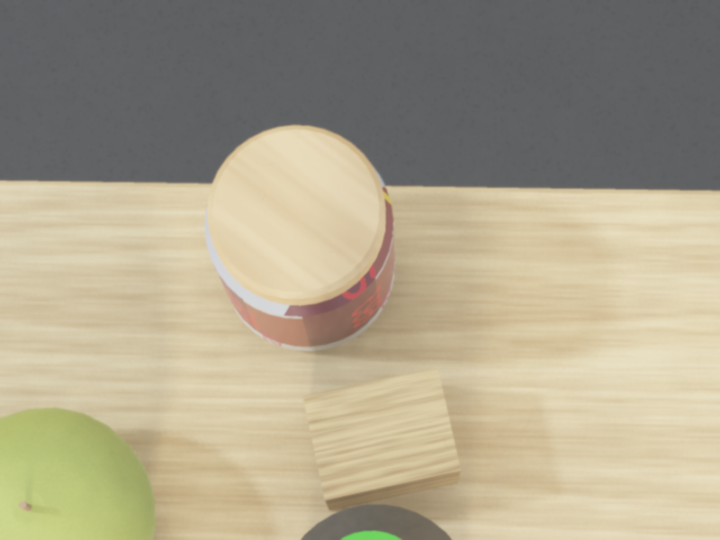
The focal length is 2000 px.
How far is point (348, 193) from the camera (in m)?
0.662
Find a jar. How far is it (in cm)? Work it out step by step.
Location: (301, 237)
Edge pixels: (206, 240), (393, 235)
Span in the image = sqrt((393 - 206)**2 + (240 - 235)**2) = 187 px
Physical span ~ 6.3 cm
Distance from the camera = focal length * physical span / span in the image = 2000 * 6.3 / 187 = 67.4 cm
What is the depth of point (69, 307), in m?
0.755
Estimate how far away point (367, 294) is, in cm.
68.8
